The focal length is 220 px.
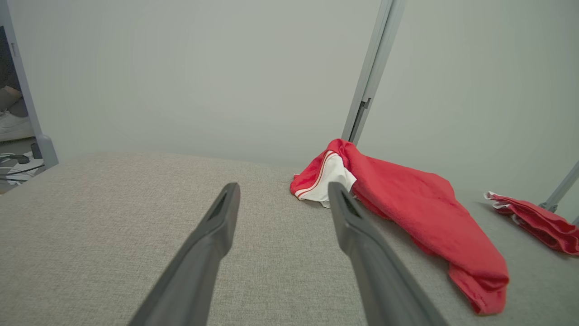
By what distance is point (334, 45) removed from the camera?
2.070 ft

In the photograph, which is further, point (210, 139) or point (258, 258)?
point (210, 139)

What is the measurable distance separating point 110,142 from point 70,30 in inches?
12.59

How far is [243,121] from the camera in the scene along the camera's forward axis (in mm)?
703

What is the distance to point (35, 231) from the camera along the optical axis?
0.230 metres

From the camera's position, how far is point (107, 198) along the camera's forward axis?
29.0 cm

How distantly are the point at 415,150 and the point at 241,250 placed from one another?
75.9cm

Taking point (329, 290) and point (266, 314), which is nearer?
point (266, 314)

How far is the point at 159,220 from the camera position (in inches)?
10.59

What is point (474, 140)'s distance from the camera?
2.600 ft

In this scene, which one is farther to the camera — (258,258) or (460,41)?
(460,41)

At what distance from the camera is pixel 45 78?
60.1cm

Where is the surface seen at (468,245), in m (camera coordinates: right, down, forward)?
(0.217, 0.104, 0.262)

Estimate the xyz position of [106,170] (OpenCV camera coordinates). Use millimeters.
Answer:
(-288, 20, 354)

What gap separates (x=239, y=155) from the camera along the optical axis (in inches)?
29.57

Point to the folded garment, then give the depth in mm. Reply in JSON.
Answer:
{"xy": [533, 220], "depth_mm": 375}

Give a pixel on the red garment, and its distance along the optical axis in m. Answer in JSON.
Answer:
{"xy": [420, 213], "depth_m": 0.294}

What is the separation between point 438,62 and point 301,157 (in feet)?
1.688

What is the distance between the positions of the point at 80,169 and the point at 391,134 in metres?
0.806
